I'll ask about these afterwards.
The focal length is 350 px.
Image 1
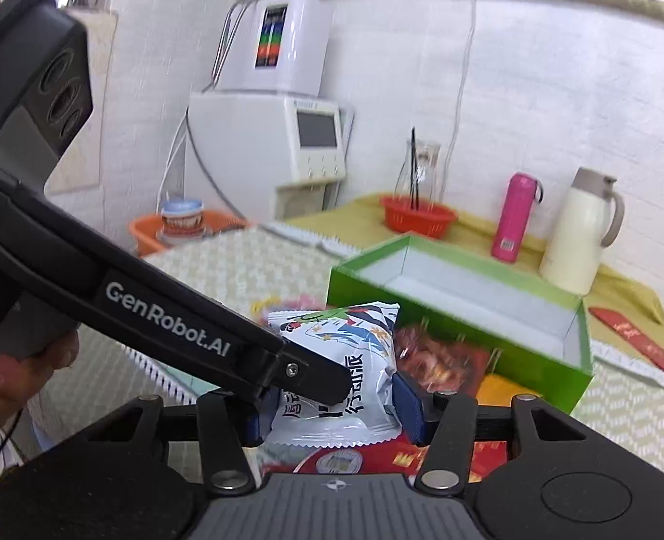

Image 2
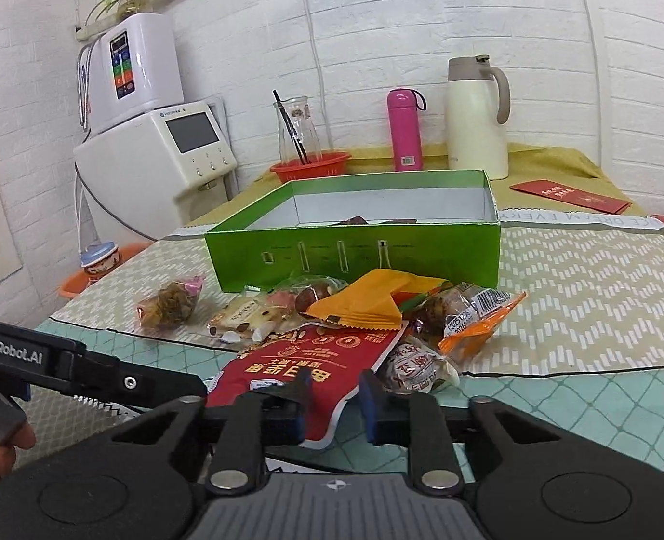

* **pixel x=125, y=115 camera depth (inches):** 30
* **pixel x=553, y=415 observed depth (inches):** 6
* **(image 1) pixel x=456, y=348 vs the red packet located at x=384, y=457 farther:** pixel x=456, y=348
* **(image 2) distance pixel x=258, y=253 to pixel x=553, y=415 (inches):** 11
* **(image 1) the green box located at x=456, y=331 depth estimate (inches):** 12
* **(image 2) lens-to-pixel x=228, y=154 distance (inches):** 36
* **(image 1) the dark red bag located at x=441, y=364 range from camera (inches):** 11
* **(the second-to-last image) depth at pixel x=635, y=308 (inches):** 24
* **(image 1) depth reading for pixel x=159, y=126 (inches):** 39
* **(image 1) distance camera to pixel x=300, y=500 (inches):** 2
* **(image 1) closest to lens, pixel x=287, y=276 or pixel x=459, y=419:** pixel x=459, y=419
